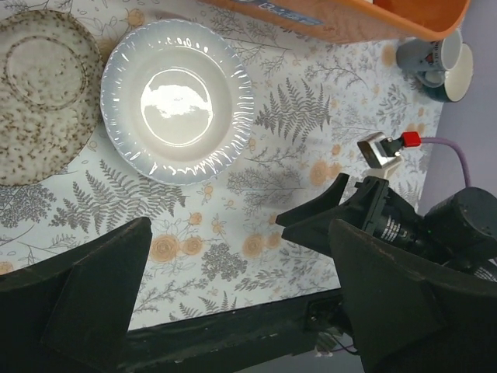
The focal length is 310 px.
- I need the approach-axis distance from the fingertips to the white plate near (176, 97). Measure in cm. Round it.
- 23 cm
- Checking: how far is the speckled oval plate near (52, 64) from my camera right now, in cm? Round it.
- 30 cm
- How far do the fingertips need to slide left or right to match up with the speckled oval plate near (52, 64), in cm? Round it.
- left 19 cm
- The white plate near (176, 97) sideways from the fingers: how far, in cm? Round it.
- left 8 cm
